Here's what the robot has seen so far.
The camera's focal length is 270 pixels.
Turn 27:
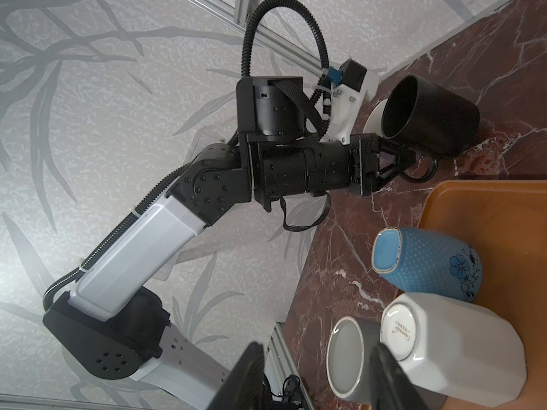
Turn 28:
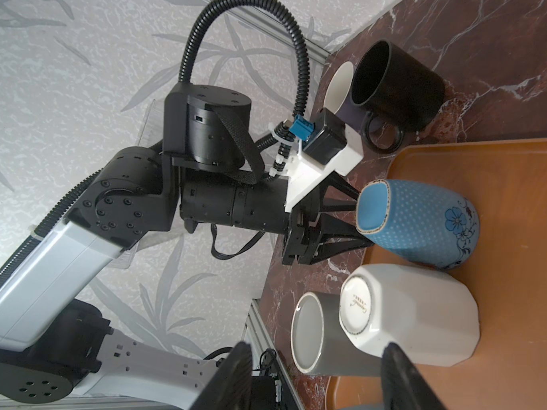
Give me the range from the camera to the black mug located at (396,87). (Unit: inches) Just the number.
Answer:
13.0
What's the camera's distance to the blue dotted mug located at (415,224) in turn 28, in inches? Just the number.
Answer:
9.7
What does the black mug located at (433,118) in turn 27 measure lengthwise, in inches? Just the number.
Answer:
5.1
